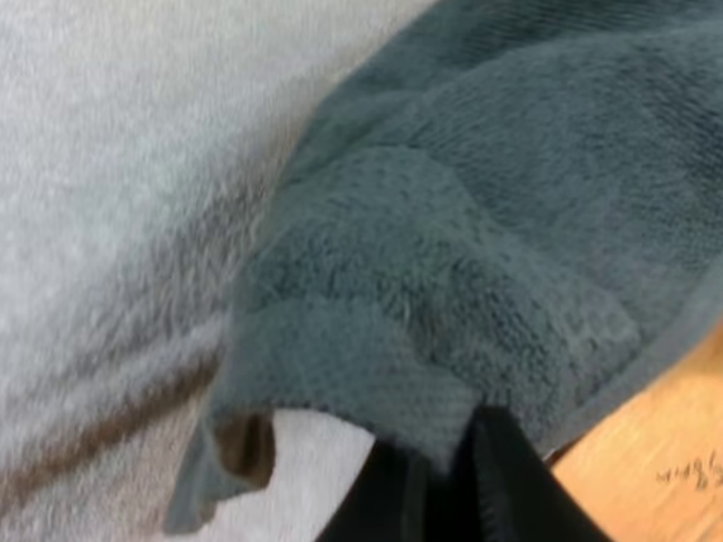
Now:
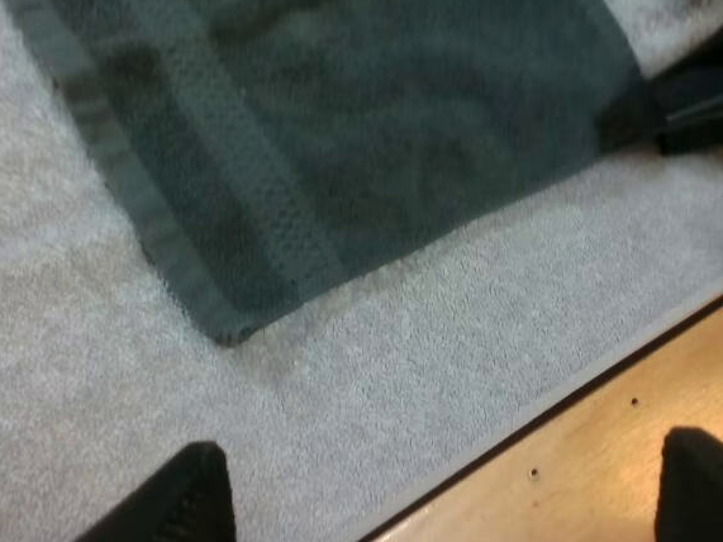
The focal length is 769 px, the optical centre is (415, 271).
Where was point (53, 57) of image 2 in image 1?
out of view
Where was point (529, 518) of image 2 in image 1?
out of view
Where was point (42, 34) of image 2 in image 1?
out of view
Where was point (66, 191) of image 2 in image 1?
out of view
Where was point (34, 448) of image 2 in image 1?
out of view
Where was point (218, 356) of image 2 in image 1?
out of view
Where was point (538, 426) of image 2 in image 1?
out of view
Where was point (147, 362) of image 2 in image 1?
out of view
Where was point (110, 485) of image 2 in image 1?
out of view
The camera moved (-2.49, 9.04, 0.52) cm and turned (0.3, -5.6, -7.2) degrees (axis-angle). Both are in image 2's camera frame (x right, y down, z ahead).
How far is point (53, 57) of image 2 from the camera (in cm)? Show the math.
Match in image 1: out of view, so can't triangulate
Depth by eye ≈ 34.4 cm
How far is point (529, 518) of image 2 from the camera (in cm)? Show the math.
Match in image 1: out of view, so can't triangulate
Depth by eye ≈ 36.1 cm
